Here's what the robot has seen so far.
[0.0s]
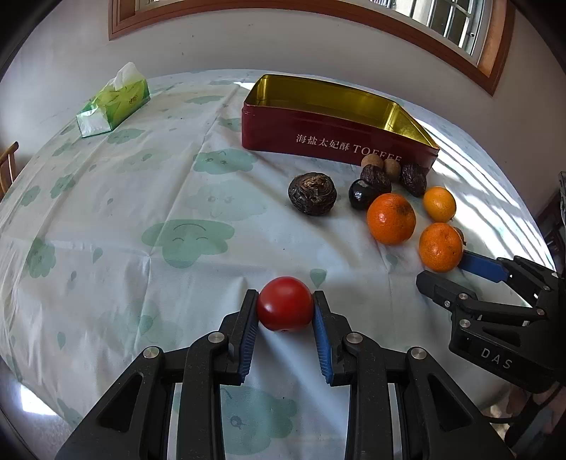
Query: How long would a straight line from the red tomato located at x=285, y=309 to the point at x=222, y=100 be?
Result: 35.5cm
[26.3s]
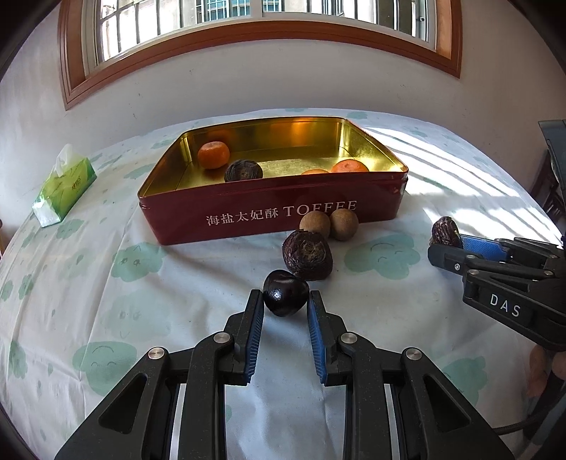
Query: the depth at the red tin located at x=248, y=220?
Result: That's 16.8cm.
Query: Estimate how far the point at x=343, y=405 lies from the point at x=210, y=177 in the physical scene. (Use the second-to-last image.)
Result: It comes to 20.4cm.
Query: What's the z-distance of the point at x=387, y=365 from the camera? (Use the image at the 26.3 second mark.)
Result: Approximately 6.3cm.
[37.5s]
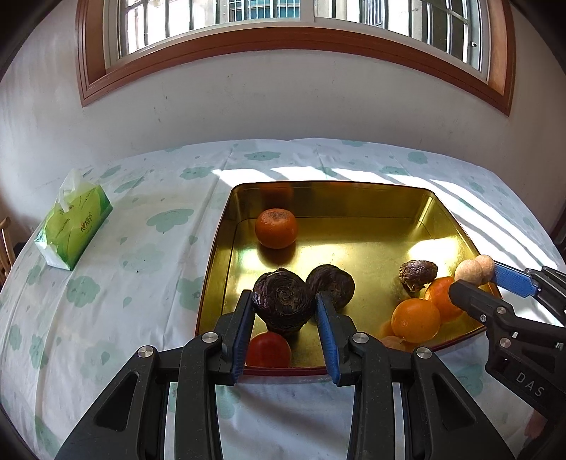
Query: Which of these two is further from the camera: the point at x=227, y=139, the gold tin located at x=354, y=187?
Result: Probably the point at x=227, y=139.
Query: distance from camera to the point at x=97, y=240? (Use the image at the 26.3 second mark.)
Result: The camera is 17.9cm from the point at x=97, y=240.
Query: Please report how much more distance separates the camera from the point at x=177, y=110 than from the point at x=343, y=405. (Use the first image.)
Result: It's 18.5cm farther away.
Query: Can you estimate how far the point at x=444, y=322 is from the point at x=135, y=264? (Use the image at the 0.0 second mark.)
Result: About 23.5cm, straight-line.
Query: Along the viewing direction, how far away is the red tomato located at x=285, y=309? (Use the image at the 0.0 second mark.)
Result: 10.0cm from the camera.
